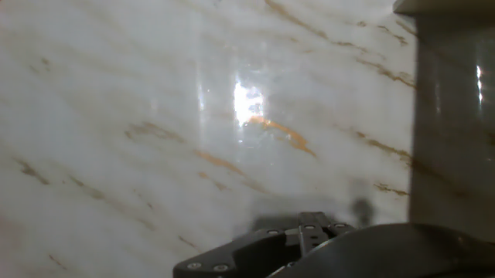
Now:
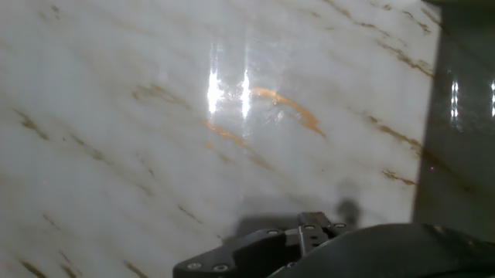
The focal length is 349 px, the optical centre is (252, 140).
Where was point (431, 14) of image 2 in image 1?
[406, 25]
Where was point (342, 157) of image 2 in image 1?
[333, 174]
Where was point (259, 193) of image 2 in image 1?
[256, 217]
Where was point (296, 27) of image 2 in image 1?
[277, 53]
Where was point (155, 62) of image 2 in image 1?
[144, 100]
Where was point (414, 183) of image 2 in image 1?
[407, 193]
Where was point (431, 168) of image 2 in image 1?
[423, 177]
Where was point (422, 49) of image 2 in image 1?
[401, 61]
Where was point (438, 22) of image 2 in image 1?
[413, 32]
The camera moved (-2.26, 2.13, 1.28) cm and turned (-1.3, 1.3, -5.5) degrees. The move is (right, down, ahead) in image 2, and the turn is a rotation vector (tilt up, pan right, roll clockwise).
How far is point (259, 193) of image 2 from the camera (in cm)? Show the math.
In image 1: (256, 217)
Lens distortion: small
Without the rotation = (256, 217) rotated by (1.3, -1.3, 5.5) degrees = (241, 208)
Disparity in x = 241 - 259 = -18 px
Pixels from centre = 241 - 252 = -11 px
Depth = (focal length · move right - pixels from centre · move ahead) / disparity = (349 · (-2.26) - (-11) · 1.28) / (-18) = (-788.74 - (-14.08)) / (-18) = -774.66 / (-18) = 43.0 cm
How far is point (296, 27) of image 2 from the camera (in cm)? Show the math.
In image 1: (277, 53)
Lens distortion: small
Without the rotation = (277, 53) rotated by (1.3, -1.3, 5.5) degrees = (278, 47)
Disparity in y = 47 - 27 = 20 px
Pixels from centre = 47 - 140 = -93 px
Depth = (focal length · move down - pixels from centre · move ahead) / disparity = (349 · 2.13 - (-93) · 1.28) / 20 = (743.37 - (-119.04)) / 20 = 862.41 / 20 = 43.1 cm
